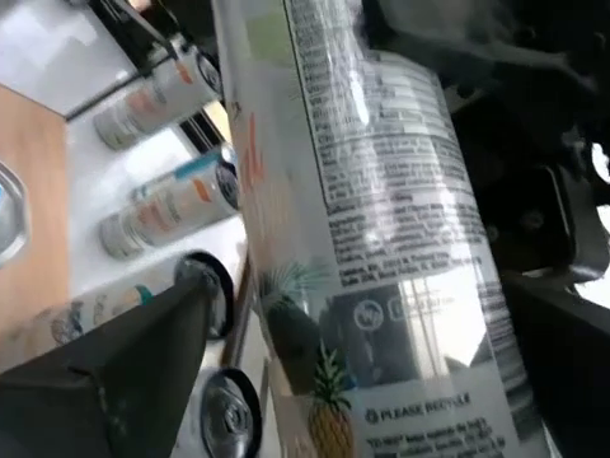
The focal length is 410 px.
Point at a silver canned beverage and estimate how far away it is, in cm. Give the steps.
Position in the image: (191, 202)
Opposite edges: (159, 187), (181, 237)
Size in the image = √((181 − 159)² + (237 − 187)²) = 55 px
Actual size ≈ 5.5 cm
Distance from the camera = focal length × actual size / size in the image = 410 × 5.5 / 55 = 41.0 cm
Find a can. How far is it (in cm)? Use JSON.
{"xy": [403, 386], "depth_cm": 7.5}
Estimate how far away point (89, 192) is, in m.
0.439
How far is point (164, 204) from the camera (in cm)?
40.1
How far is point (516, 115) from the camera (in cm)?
12.4
